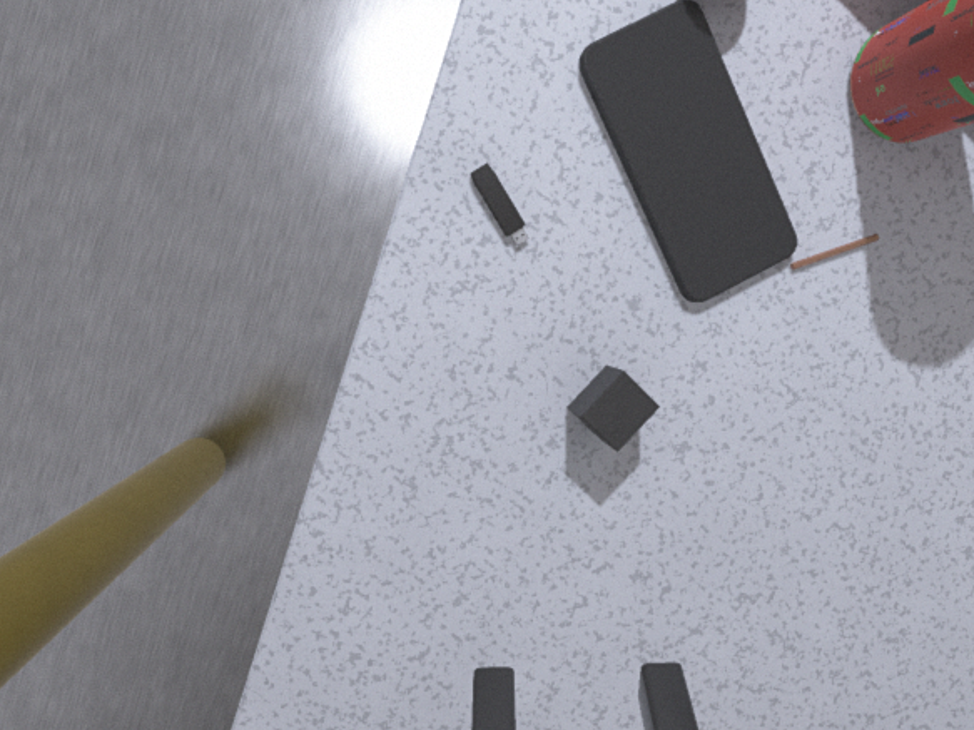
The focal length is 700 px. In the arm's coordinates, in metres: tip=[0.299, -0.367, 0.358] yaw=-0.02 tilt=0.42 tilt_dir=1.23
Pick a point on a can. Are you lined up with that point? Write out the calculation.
Can: pixel (949, 60)
Spot straight below the gripper: (461, 421)
Gap right in the picture ≈ 0.226 m
Gap up in the picture ≈ 0.169 m
Picture right, in the arm's axes = (cos(yaw), sin(yaw)) = (cos(-0.02), sin(-0.02)) = (1.000, -0.020)
Picture up, in the arm's axes = (-sin(yaw), cos(yaw)) = (0.020, 1.000)
Move = gap right × picture right + gap up × picture up = 0.226 × (1.000, -0.020) + 0.169 × (0.020, 1.000) = (0.229, 0.164) m
Target = tip + move = (0.299, -0.367) + (0.229, 0.164) = (0.528, -0.203) m
Length of the move = √(0.229² + 0.164²) = 0.282 m
Lined up (within 0.02 m)? 0.282 ≥ 0.02, so no
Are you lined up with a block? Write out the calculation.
Block: pixel (613, 406)
Spot straight below the gripper: (461, 421)
Gap right in the picture ≈ 0.077 m
Gap up in the picture ≈ 0.009 m
Picture right, in the arm's axes = (cos(yaw), sin(yaw)) = (cos(-0.02), sin(-0.02)) = (1.000, -0.020)
Picture up, in the arm's axes = (-sin(yaw), cos(yaw)) = (0.020, 1.000)
Move = gap right × picture right + gap up × picture up = 0.077 × (1.000, -0.020) + 0.009 × (0.020, 1.000) = (0.077, 0.007) m
Target = tip + move = (0.299, -0.367) + (0.077, 0.007) = (0.376, -0.360) m
Length of the move = √(0.077² + 0.007²) = 0.077 m
Lined up (within 0.02 m)? 0.077 ≥ 0.02, so no
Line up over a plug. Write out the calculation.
Plug: pixel (500, 202)
Spot straight below the gripper: (461, 421)
Gap right in the picture ≈ 0.025 m
Gap up in the picture ≈ 0.118 m
Picture right, in the arm's axes = (cos(yaw), sin(yaw)) = (cos(-0.02), sin(-0.02)) = (1.000, -0.020)
Picture up, in the arm's axes = (-sin(yaw), cos(yaw)) = (0.020, 1.000)
Move = gap right × picture right + gap up × picture up = 0.025 × (1.000, -0.020) + 0.118 × (0.020, 1.000) = (0.027, 0.117) m
Target = tip + move = (0.299, -0.367) + (0.027, 0.117) = (0.326, -0.250) m
Length of the move = √(0.027² + 0.117²) = 0.120 m
Lined up already (within 0.02 m)? 0.120 ≥ 0.02, so no
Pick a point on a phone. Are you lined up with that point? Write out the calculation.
Phone: pixel (689, 149)
Spot straight below the gripper: (461, 421)
Gap right in the picture ≈ 0.128 m
Gap up in the picture ≈ 0.144 m
Picture right, in the arm's axes = (cos(yaw), sin(yaw)) = (cos(-0.02), sin(-0.02)) = (1.000, -0.020)
Picture up, in the arm's axes = (-sin(yaw), cos(yaw)) = (0.020, 1.000)
Move = gap right × picture right + gap up × picture up = 0.128 × (1.000, -0.020) + 0.144 × (0.020, 1.000) = (0.131, 0.141) m
Target = tip + move = (0.299, -0.367) + (0.131, 0.141) = (0.430, -0.226) m
Length of the move = √(0.131² + 0.141²) = 0.192 m
Lined up (within 0.02 m)? 0.192 ≥ 0.02, so no
